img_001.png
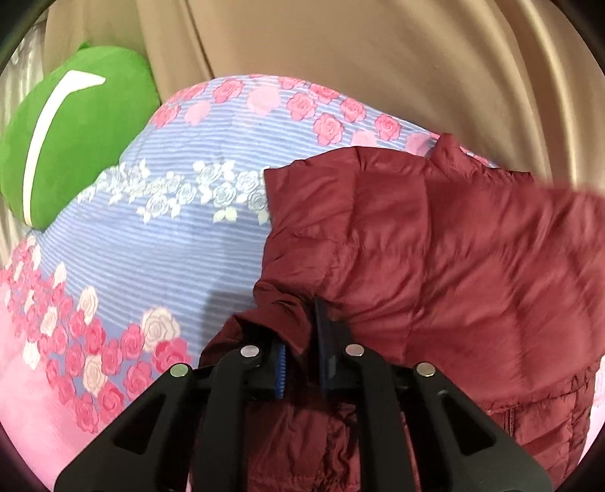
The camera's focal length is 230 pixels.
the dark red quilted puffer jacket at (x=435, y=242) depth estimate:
15.6 cm.
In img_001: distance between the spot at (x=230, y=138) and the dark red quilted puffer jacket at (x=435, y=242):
20.0 cm.
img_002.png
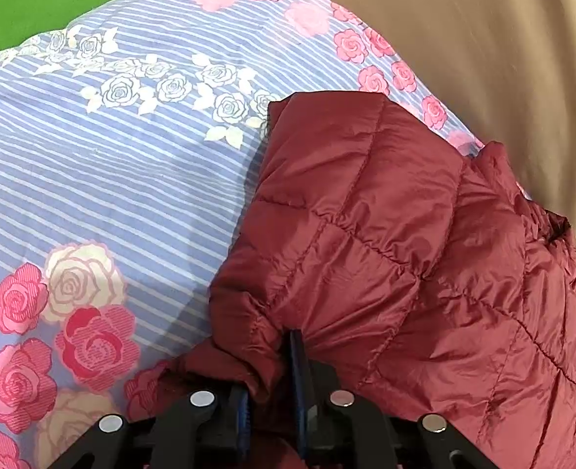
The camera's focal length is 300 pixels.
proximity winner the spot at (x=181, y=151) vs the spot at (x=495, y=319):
The spot at (x=495, y=319).
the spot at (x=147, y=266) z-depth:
11.5 cm.
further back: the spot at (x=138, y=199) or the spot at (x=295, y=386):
The spot at (x=138, y=199).
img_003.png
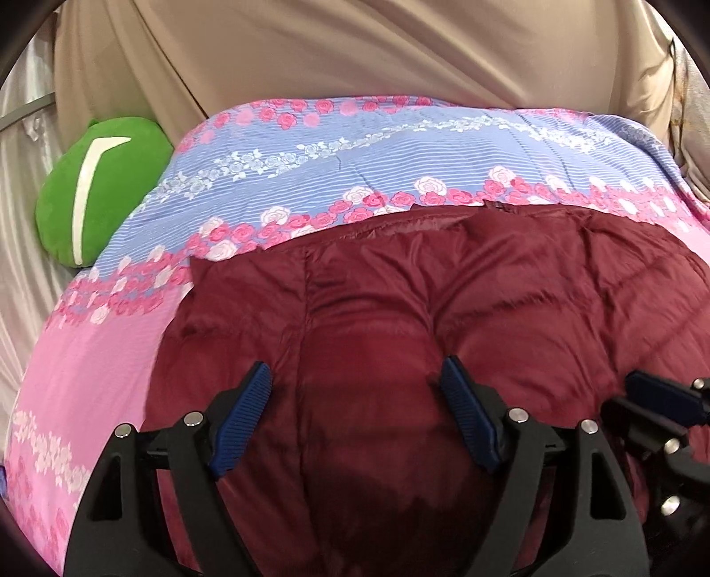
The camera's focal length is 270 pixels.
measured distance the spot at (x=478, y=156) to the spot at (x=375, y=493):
38.1 cm.
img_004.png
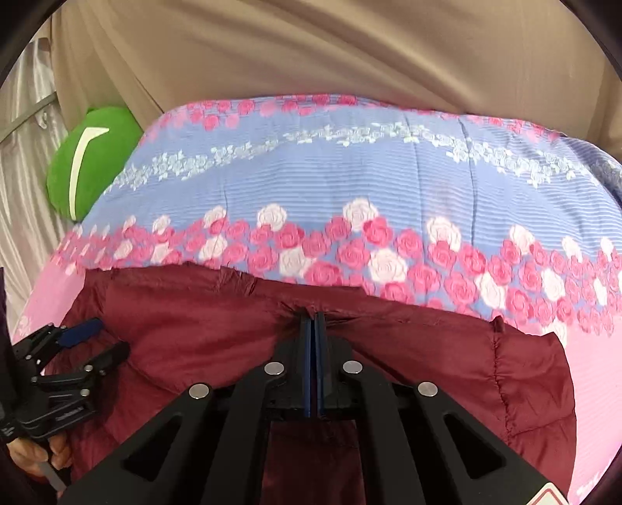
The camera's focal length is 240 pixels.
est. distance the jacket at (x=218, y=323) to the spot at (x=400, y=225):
18.5 cm.
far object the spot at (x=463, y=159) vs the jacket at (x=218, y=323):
The spot at (x=463, y=159).
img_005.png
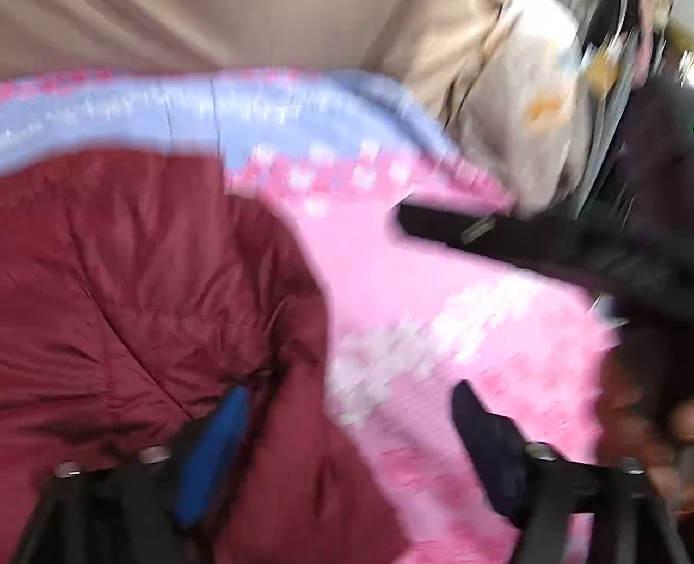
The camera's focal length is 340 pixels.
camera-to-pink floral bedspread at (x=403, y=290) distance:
35.5 cm.
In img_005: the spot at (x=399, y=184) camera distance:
52.7 cm.
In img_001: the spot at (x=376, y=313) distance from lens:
13.4 cm.
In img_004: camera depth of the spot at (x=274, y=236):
26.1 cm.
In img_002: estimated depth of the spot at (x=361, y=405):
6.9 cm.
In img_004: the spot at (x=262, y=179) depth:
29.7 cm.
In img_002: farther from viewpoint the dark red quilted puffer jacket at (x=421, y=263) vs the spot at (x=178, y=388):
The dark red quilted puffer jacket at (x=421, y=263).
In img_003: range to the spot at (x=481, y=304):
13.6 cm.
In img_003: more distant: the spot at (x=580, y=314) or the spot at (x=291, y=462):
The spot at (x=580, y=314).
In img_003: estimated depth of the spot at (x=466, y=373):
9.6 cm.
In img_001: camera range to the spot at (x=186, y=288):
16.7 cm.
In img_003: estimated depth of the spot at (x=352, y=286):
15.4 cm.
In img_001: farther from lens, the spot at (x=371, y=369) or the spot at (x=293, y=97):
The spot at (x=293, y=97).
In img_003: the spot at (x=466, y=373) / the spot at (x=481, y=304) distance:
5.3 cm.
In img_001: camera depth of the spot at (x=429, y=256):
15.3 cm.
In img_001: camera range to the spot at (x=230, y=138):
19.9 cm.
